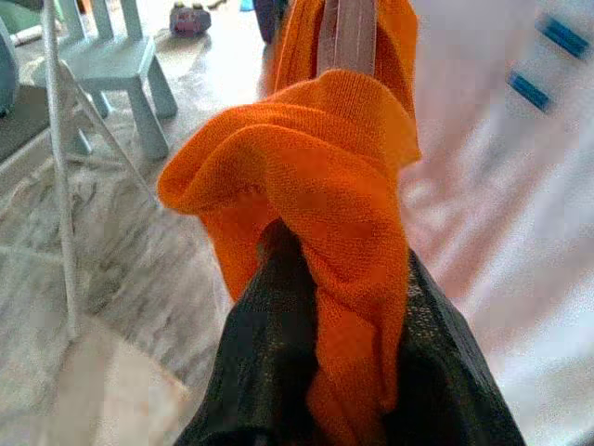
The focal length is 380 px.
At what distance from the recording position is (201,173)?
7.7 cm

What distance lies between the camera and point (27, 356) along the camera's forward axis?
82.2cm

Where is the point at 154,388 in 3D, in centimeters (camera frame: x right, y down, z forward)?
(-30.1, 36.3, 78.3)

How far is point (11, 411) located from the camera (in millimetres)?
757

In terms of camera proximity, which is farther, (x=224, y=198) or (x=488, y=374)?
(x=224, y=198)

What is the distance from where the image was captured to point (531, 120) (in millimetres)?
263

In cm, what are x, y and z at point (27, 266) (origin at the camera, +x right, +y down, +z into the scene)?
(-69.9, 12.8, 96.1)

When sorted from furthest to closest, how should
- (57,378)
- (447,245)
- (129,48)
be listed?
(129,48)
(57,378)
(447,245)

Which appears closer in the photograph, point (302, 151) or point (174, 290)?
point (302, 151)

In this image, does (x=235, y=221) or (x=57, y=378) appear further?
(x=57, y=378)

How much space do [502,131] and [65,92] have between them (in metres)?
0.721

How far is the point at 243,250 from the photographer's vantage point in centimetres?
9.5

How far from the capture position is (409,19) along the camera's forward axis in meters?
0.115

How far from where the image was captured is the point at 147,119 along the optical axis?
3.663ft

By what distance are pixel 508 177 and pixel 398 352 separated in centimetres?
28.4

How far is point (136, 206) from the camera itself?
1.100 m

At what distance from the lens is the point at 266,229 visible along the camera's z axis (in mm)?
81

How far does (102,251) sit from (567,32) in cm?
104.9

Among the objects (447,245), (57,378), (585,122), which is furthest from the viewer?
(57,378)

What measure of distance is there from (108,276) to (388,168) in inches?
40.21

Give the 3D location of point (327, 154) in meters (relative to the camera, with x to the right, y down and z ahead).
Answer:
(0.005, -0.011, 0.064)

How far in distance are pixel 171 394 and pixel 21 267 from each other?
1.774 feet

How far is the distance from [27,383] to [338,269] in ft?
3.261
